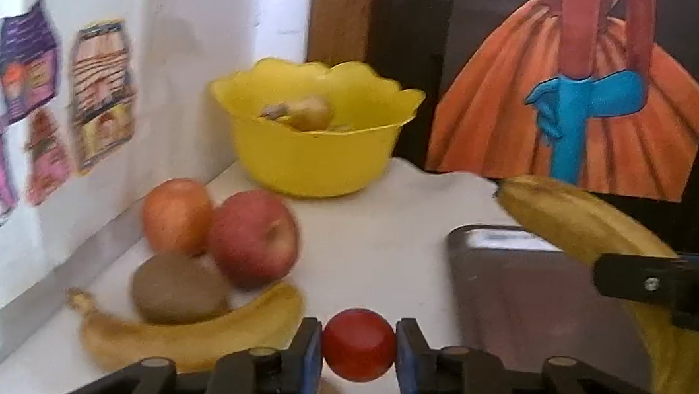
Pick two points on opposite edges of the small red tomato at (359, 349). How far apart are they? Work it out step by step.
Physical size ≈ 2.3 cm
Opposite edges: (359, 308), (359, 383)
Apparent size = 383 − 308 = 75 px
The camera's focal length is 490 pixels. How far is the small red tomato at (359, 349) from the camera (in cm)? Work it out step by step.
Distance = focal length × physical size / apparent size = 490 × 2.3 / 75 = 15.0 cm
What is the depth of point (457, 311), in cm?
35.3
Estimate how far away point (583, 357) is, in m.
0.316
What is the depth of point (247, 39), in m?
0.582
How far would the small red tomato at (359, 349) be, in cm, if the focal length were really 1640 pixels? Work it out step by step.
Distance = focal length × physical size / apparent size = 1640 × 2.3 / 75 = 50.3 cm
